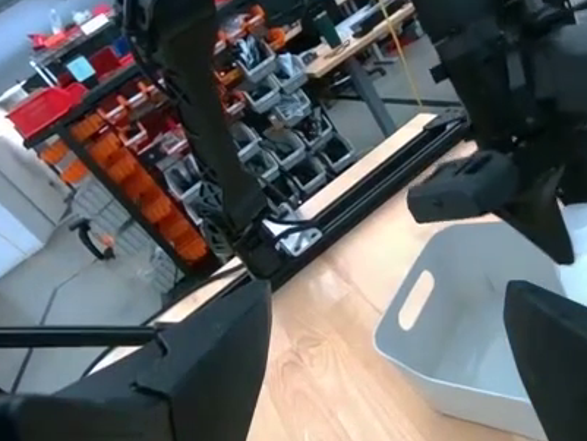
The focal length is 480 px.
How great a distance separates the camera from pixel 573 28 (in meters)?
0.225

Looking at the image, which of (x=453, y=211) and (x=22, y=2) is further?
(x=22, y=2)

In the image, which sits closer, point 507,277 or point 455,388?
point 455,388

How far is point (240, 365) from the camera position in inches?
3.33

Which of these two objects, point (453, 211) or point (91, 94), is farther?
point (91, 94)

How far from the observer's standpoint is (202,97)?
47.8 cm

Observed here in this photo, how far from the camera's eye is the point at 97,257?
176.88 inches

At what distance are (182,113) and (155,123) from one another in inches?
76.77

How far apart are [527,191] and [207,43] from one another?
1.045 feet

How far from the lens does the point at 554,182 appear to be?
25.5 centimetres

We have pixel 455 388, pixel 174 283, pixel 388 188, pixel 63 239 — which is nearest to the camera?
pixel 455 388

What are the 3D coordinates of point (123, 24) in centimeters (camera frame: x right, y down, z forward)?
(-14.5, -16.9, 41.9)

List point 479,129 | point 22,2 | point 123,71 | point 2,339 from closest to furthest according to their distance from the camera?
point 479,129
point 2,339
point 123,71
point 22,2

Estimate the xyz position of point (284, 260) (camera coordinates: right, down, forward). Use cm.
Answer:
(-1.0, 5.5, 66.5)

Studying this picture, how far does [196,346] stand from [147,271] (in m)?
3.152

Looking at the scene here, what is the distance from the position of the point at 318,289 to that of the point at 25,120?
2.238 m

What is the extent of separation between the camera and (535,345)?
87mm

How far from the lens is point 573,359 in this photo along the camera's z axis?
0.075 meters

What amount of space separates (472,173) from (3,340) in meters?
0.567

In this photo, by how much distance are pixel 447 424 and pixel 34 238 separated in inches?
211.11

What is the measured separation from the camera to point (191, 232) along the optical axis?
8.871 ft

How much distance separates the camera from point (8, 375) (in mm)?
3633

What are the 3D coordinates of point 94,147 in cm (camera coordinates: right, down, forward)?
(-99.0, -36.8, 246.9)
